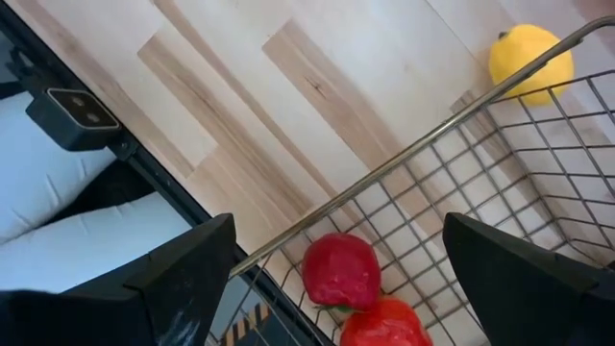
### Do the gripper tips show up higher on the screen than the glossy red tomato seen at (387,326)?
Yes.

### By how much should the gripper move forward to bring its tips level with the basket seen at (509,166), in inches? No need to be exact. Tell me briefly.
It's 7 in.

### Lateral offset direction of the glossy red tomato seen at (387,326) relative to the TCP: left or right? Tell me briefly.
Pretty sure it's right.

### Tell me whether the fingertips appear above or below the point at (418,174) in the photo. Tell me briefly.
In the photo, the fingertips are below the point at (418,174).

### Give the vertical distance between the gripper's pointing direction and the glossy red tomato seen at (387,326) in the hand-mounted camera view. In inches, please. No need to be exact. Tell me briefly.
6 in down in the wrist view.

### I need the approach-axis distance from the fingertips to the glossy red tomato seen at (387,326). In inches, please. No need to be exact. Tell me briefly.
4 in ahead.

